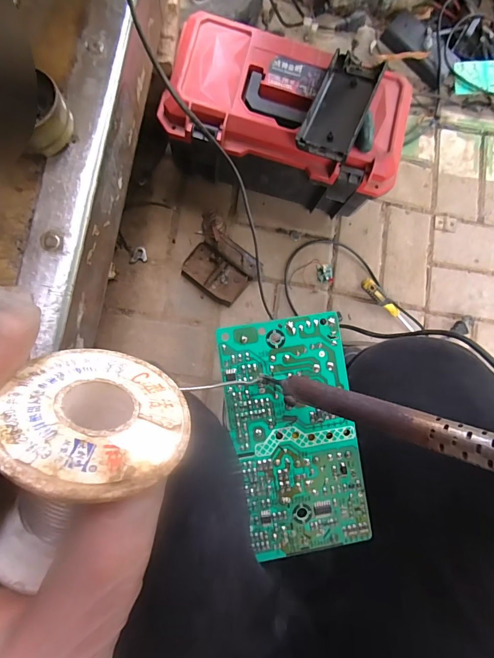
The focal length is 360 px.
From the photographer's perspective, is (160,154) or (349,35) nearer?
(160,154)

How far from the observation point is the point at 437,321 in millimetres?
700

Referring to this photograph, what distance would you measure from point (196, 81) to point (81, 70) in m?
0.211

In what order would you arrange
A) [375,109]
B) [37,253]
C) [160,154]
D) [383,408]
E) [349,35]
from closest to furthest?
[383,408], [37,253], [375,109], [160,154], [349,35]

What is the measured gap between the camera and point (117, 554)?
92 millimetres

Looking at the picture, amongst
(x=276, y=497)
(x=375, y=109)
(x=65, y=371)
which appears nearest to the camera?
(x=65, y=371)

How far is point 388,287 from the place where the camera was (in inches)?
27.24

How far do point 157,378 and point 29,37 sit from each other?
0.393 m

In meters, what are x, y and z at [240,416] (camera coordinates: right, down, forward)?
(-0.003, 0.046, 0.189)

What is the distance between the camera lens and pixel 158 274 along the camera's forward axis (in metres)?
0.646

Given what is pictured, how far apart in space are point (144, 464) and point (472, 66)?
972 mm

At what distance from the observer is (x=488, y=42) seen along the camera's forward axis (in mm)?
749

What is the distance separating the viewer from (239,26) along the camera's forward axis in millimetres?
520

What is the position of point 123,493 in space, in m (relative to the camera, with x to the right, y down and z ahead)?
(-0.030, 0.040, 0.088)

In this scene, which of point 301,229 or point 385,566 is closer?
point 385,566

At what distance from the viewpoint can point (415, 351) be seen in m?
0.218

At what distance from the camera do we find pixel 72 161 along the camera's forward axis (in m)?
0.335

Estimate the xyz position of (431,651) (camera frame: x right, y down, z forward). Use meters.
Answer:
(0.126, 0.221, 0.247)

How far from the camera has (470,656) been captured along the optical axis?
237 mm

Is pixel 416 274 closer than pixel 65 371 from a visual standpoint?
No

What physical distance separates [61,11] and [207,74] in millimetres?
213

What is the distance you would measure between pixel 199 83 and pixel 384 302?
46.4 cm

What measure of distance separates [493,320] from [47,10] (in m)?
0.815
